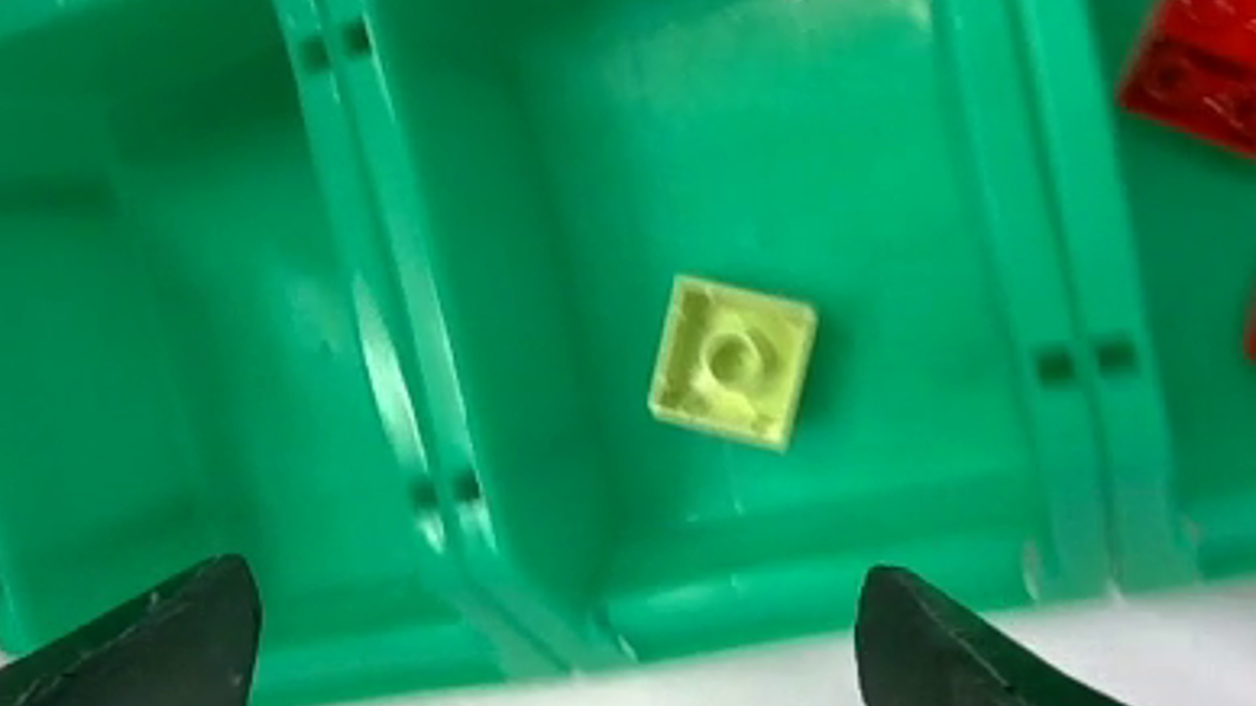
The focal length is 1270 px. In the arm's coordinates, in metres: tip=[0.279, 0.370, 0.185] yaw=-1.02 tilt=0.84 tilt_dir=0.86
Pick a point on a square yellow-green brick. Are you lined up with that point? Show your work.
Square yellow-green brick: pixel (733, 364)
Spot straight below the gripper: (803, 458)
Gap right in the picture: about -0.013 m
Gap up in the picture: about 0.023 m
Picture right, in the arm's axes = (cos(yaw), sin(yaw)) = (cos(-1.02), sin(-1.02)) = (0.523, -0.852)
Picture up, in the arm's axes = (-sin(yaw), cos(yaw)) = (0.852, 0.523)
Move = gap right * picture right + gap up * picture up = -0.013 * (0.523, -0.852) + 0.023 * (0.852, 0.523) = (0.013, 0.023) m
Target = tip + move = (0.279, 0.370) + (0.013, 0.023) = (0.292, 0.393) m
Length of the move = sqrt(0.013^2 + 0.023^2) = 0.026 m
Lined up (within 0.02 m)? 0.026 >= 0.02, so no
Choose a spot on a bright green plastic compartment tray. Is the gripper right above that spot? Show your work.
Bright green plastic compartment tray: pixel (335, 24)
Spot straight below the gripper: (803, 458)
Gap right in the picture: about -0.076 m
Gap up in the picture: about 0.089 m
Picture right, in the arm's axes = (cos(yaw), sin(yaw)) = (cos(-1.02), sin(-1.02)) = (0.523, -0.852)
Picture up, in the arm's axes = (-sin(yaw), cos(yaw)) = (0.852, 0.523)
Move = gap right * picture right + gap up * picture up = -0.076 * (0.523, -0.852) + 0.089 * (0.852, 0.523) = (0.036, 0.111) m
Target = tip + move = (0.279, 0.370) + (0.036, 0.111) = (0.315, 0.481) m
Length of the move = sqrt(0.036^2 + 0.111^2) = 0.117 m
Lined up (within 0.02 m)? 0.117 >= 0.02, so no
